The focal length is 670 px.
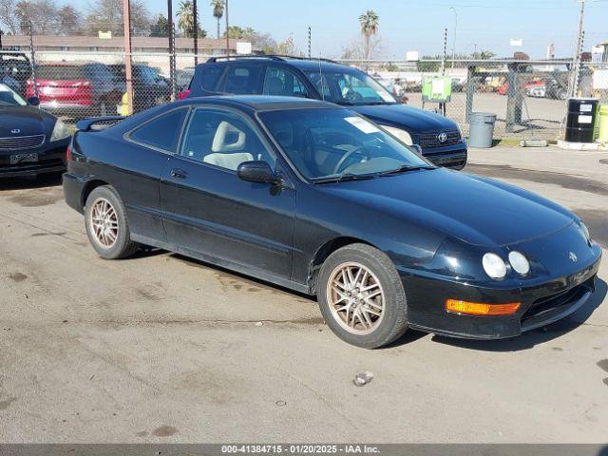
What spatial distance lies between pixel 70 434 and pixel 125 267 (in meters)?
2.74

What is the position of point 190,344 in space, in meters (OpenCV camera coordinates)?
(-0.73, 0.75, 4.31)

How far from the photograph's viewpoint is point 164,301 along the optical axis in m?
5.05

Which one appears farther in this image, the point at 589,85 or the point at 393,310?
the point at 589,85

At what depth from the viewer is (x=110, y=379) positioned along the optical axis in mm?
3816

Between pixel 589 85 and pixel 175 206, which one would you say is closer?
pixel 175 206

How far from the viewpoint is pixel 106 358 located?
13.4 feet

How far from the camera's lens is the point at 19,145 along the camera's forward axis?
8.79 meters

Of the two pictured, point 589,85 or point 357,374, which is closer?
point 357,374

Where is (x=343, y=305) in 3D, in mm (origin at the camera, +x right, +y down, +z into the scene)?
(255, 501, 4320)

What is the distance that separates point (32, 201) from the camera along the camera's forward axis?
27.9ft

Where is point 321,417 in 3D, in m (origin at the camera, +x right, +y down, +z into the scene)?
(0.09, 0.97, 3.43)

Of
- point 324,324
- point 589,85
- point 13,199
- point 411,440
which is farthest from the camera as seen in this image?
point 589,85

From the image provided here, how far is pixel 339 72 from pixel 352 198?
630 centimetres

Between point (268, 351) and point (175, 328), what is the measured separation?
2.44 feet

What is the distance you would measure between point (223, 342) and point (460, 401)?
1.56 m

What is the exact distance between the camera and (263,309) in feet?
16.1

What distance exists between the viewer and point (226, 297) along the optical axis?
5.12 metres

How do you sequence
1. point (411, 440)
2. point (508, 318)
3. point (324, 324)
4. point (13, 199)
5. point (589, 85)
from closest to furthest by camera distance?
1. point (411, 440)
2. point (508, 318)
3. point (324, 324)
4. point (13, 199)
5. point (589, 85)

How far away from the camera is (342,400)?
3605 millimetres

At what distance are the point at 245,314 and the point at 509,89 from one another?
564 inches

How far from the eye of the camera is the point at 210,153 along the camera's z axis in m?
5.17

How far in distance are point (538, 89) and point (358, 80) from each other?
112 feet
